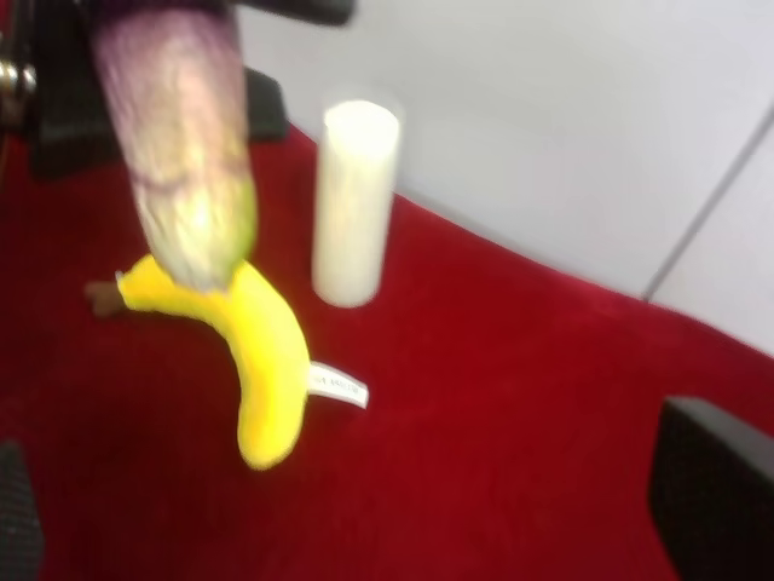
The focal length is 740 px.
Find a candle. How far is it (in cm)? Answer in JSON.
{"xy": [360, 138], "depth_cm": 41.7}
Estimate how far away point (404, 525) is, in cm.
43.4
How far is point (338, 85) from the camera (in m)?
0.593
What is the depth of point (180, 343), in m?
0.487
